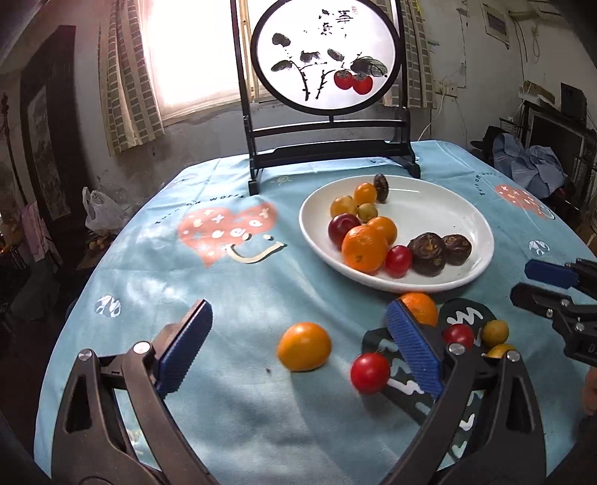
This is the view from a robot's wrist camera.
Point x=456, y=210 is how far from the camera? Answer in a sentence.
Its depth is about 29.0 centimeters.
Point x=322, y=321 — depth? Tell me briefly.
Approximately 19.3 centimeters.
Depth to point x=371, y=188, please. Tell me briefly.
Depth: 32.8 centimeters.
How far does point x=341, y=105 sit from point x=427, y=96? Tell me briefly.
About 71.8 centimeters apart.
